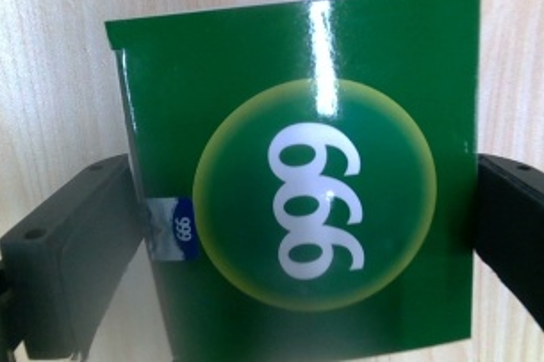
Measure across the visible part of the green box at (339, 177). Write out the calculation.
Actual size ≈ 6.9 cm
Opposite edges: (147, 196), (475, 164)
Apparent size = √((475 − 147)² + (196 − 164)²) = 330 px
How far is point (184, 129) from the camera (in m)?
0.075
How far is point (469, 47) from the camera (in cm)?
7.5
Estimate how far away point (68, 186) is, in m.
0.082
